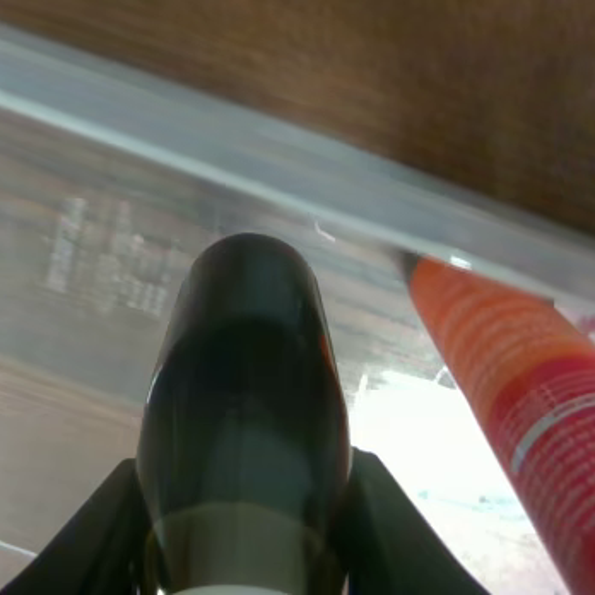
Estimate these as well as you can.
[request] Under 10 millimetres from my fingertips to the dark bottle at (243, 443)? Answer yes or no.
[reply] No
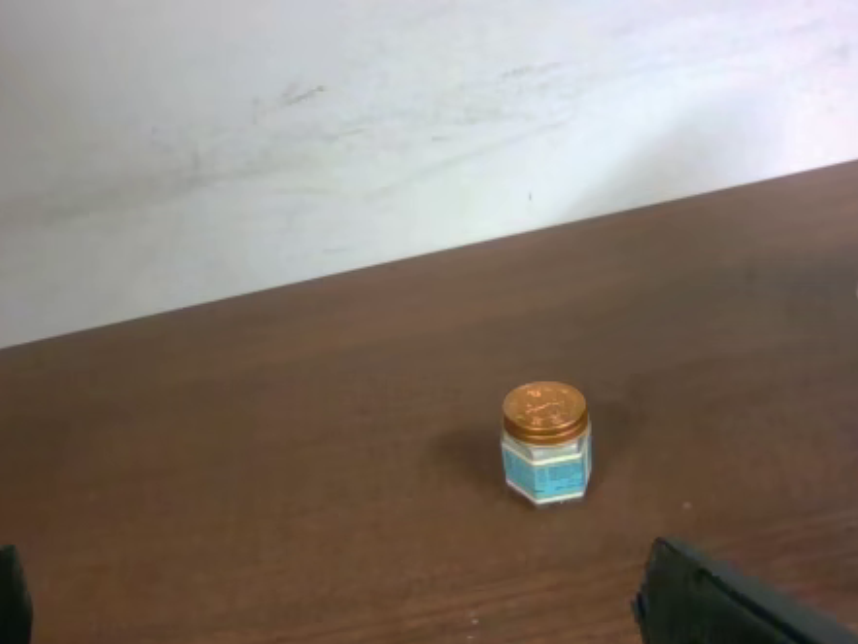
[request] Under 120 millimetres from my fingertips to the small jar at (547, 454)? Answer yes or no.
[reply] No
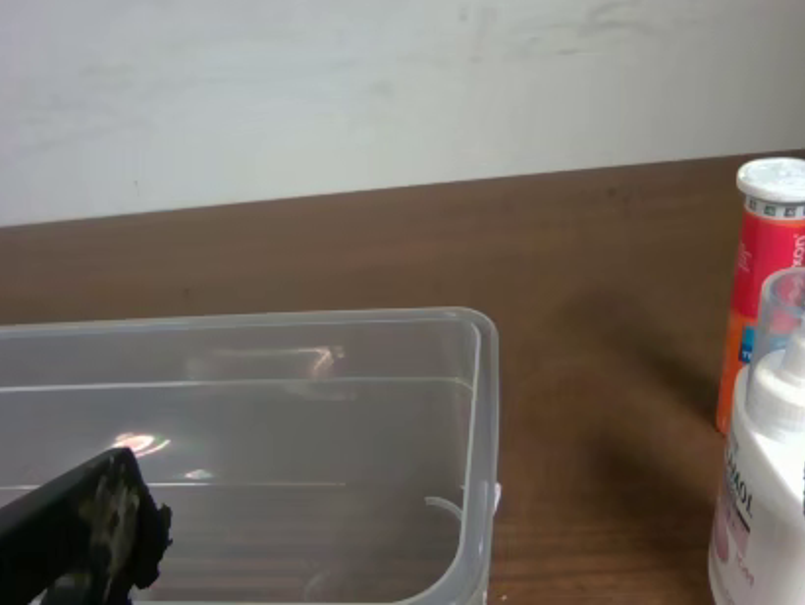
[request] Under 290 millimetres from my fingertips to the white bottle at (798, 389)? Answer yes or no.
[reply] Yes
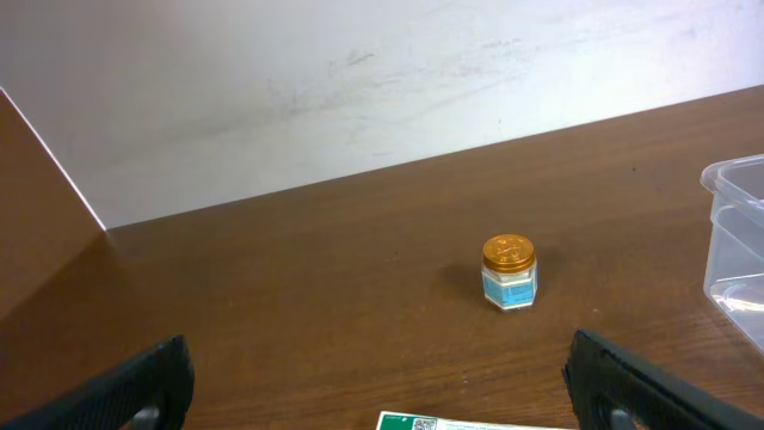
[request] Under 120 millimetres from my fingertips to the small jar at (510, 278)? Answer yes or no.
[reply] No
